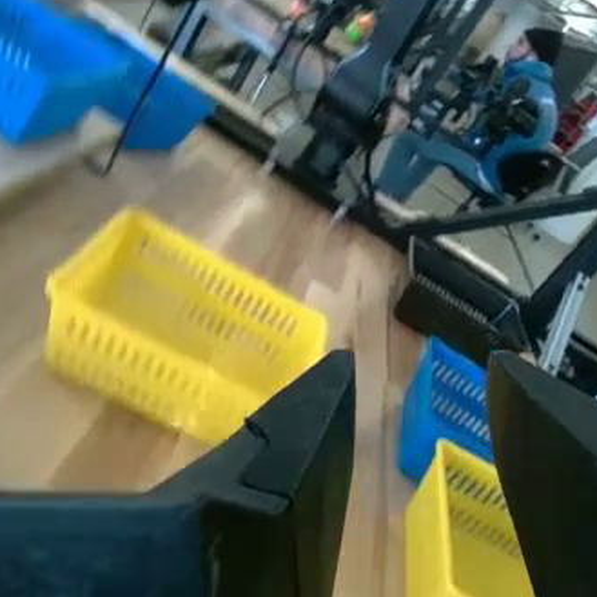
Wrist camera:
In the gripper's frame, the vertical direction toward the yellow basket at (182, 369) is down.
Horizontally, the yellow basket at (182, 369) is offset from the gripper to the left.
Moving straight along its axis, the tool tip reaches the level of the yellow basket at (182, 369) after 17.2 cm.
